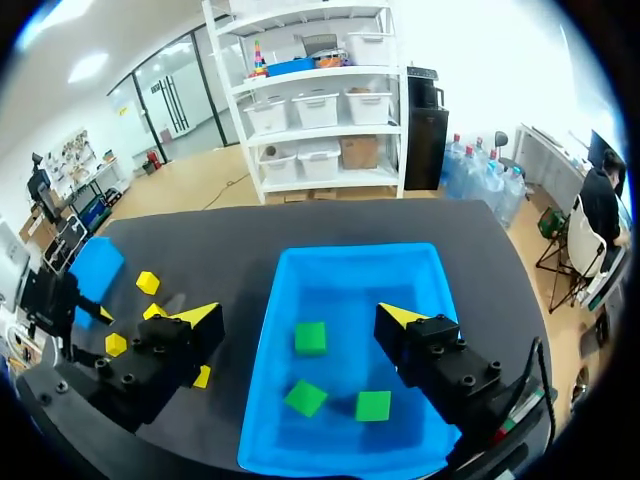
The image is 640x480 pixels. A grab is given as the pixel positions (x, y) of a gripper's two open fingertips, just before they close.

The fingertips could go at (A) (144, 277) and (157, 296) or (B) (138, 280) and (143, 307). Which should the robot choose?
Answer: A

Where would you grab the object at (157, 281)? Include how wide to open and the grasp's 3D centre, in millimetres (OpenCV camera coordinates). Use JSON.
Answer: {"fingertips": [[143, 298], [157, 273]], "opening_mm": 57, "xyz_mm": [-290, 97, 304]}

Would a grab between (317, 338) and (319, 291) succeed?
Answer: No

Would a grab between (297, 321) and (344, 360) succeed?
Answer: No

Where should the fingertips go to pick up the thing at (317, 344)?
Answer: [[318, 371], [321, 312]]

